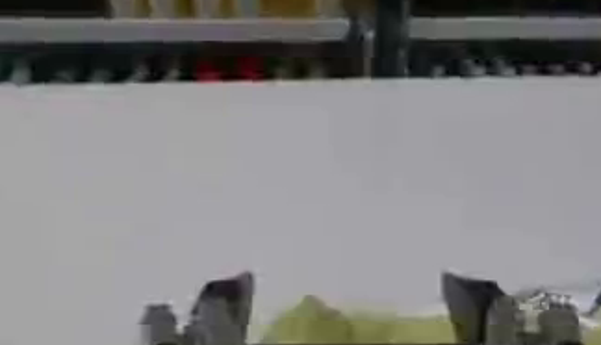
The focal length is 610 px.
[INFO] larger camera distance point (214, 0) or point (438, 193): point (214, 0)
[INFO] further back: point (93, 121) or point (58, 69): point (58, 69)
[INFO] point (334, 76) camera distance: 1.280 m
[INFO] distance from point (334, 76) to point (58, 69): 0.567 m
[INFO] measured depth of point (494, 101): 0.600 m
